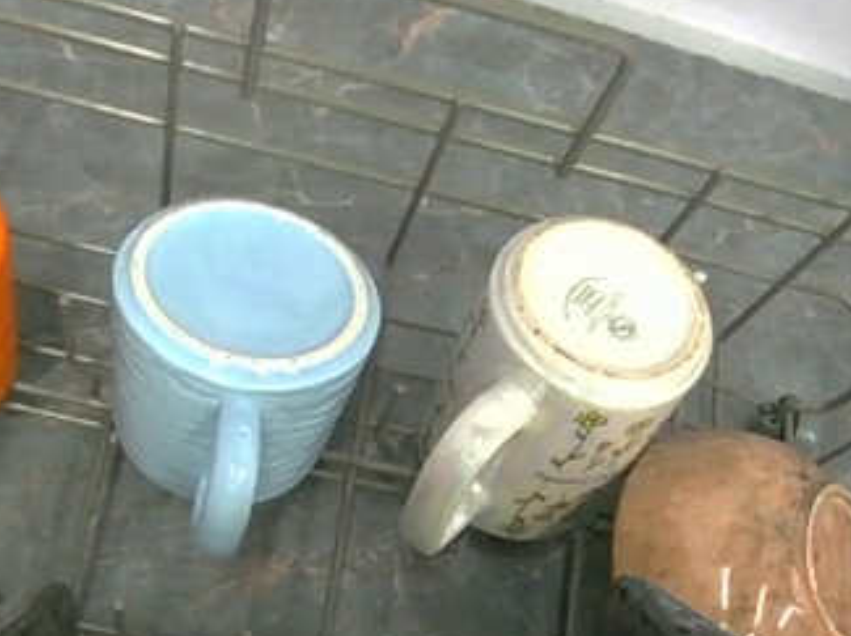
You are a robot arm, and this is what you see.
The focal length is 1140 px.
Which horizontal direction in the frame leads the white patterned mug near 585,344 to the smooth light-blue mug near 247,304?
Left
From this view, does the white patterned mug near 585,344 appear wider than 0.034 meters?
Yes
Is the smooth light-blue mug near 247,304 slimmer than 0.06 meters?
No
